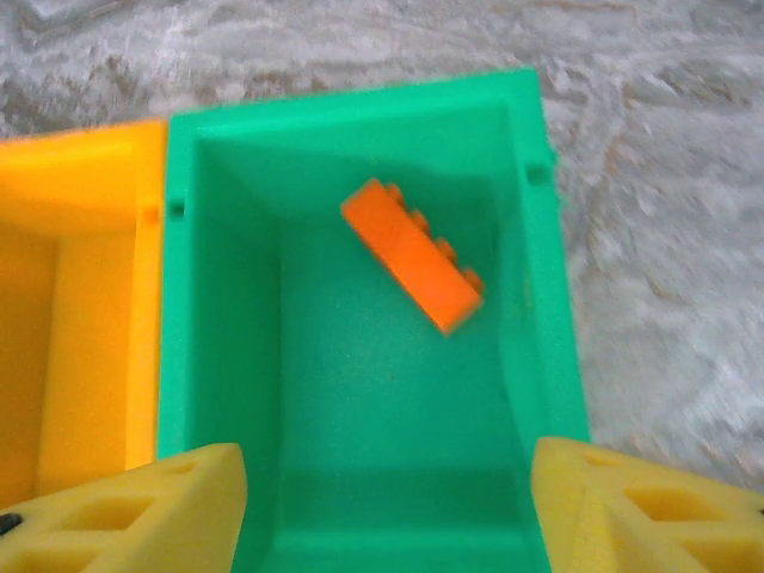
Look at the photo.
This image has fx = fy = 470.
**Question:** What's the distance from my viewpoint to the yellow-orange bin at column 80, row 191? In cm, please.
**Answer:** 18 centimeters

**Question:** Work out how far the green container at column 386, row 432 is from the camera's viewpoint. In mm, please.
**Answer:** 200 millimeters

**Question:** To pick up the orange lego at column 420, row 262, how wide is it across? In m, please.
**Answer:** 0.02 meters

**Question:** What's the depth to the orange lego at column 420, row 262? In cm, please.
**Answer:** 18 centimeters

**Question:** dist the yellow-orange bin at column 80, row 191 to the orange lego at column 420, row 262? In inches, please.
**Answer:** 5 inches

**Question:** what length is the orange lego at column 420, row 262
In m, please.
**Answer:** 0.06 meters

